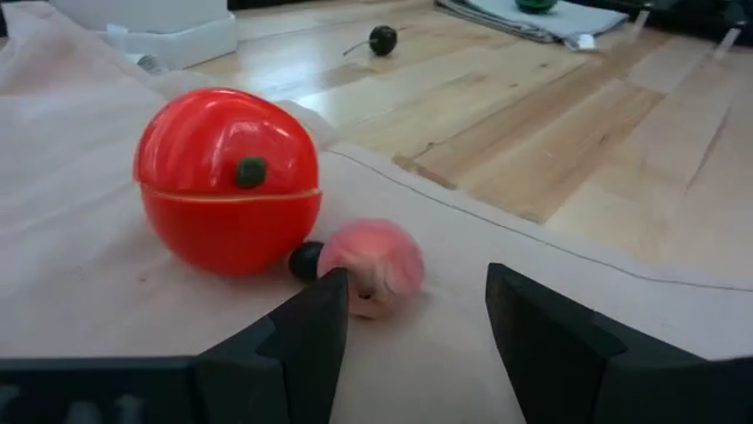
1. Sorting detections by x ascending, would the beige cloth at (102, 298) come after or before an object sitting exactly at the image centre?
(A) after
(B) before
B
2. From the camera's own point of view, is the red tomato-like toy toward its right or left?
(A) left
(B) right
A
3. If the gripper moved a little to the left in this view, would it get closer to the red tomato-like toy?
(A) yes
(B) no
A
